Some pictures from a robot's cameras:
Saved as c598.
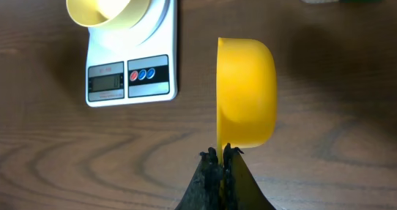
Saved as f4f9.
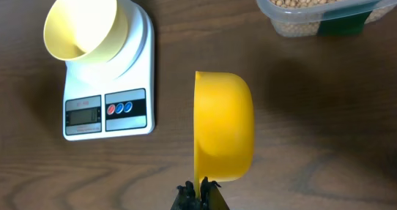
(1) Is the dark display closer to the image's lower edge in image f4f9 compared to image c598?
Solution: yes
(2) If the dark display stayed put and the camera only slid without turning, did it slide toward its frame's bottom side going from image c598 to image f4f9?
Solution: no
